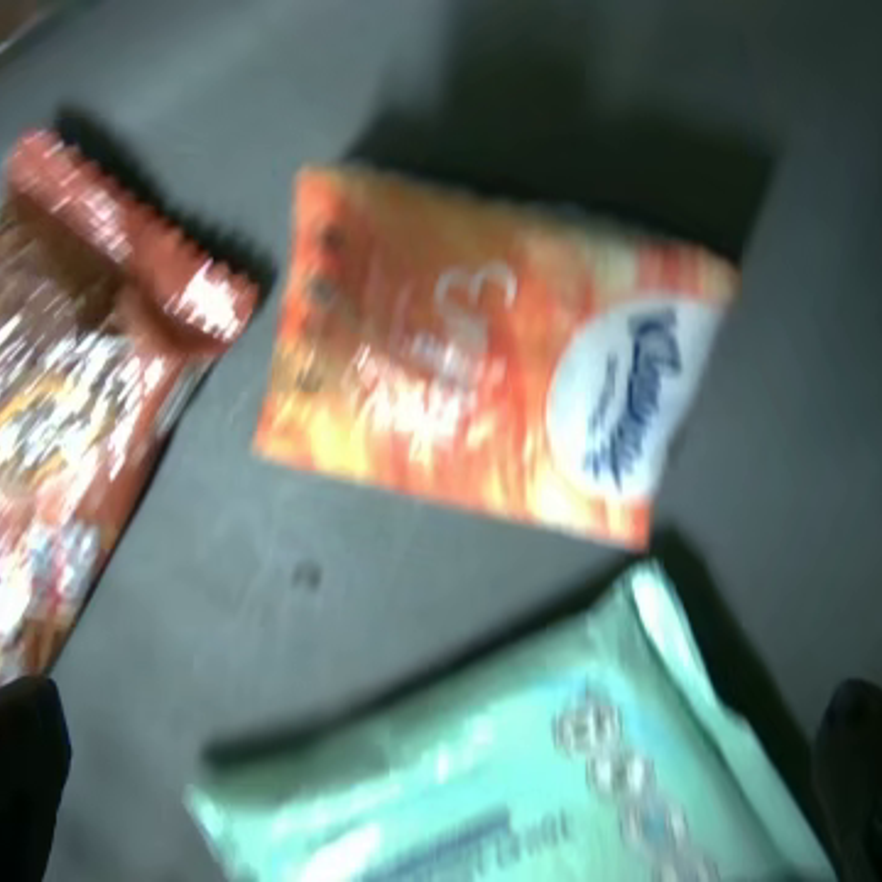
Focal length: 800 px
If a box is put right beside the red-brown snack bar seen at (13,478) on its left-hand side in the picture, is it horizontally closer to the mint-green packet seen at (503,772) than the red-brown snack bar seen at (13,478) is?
no
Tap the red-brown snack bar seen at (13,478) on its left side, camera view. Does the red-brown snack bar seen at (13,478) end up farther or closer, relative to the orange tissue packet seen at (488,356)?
closer
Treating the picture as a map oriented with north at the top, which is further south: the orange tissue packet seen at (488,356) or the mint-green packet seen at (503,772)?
the mint-green packet
